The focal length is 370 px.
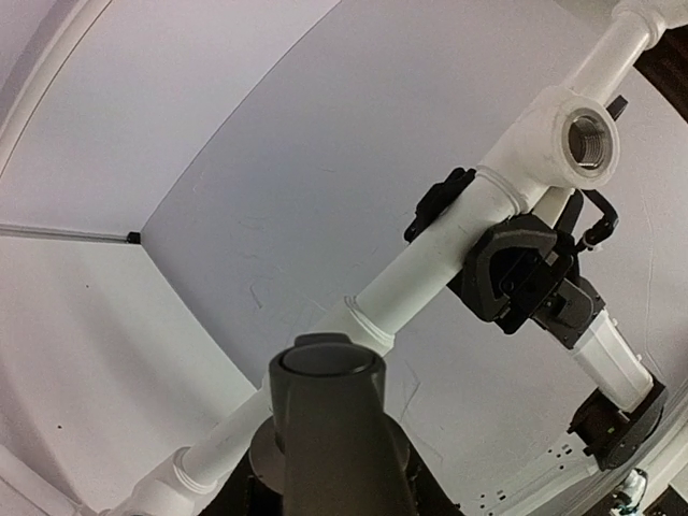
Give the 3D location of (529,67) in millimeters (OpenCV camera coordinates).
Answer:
(353, -336, 544)

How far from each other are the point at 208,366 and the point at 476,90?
2.185ft

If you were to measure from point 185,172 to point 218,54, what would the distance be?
0.871 ft

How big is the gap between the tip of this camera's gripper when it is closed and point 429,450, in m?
0.593

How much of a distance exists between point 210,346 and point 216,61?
507 millimetres

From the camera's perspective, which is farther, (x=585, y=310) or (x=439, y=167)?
(x=439, y=167)

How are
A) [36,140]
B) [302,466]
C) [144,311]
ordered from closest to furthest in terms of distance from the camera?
[302,466] → [36,140] → [144,311]

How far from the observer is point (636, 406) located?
1.008 ft

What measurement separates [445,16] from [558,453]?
2.461 ft

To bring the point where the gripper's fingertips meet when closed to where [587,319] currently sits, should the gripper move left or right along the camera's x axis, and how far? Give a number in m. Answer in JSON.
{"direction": "right", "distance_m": 0.224}

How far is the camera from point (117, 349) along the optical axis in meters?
0.436

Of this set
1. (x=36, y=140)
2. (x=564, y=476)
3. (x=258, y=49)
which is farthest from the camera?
(x=258, y=49)

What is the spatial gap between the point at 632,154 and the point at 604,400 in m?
0.433

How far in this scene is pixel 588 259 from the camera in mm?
513

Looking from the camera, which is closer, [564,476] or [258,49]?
[564,476]

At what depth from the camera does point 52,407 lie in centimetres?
28.6

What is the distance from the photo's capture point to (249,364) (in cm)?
64.6

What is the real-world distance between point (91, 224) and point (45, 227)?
0.104 metres

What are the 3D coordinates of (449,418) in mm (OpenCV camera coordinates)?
(199, 289, 570)

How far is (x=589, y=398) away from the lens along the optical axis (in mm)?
378

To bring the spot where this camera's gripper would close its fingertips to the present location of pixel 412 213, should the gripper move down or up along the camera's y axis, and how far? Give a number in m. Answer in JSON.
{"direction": "up", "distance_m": 0.116}

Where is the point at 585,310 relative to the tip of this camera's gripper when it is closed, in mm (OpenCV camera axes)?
(217, -1, 171)

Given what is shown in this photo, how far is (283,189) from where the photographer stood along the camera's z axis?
2.154 feet

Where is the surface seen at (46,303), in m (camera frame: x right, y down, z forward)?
(-0.388, 0.070, 0.384)

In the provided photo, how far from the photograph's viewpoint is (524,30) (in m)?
0.544

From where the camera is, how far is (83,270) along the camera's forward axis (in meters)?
0.496
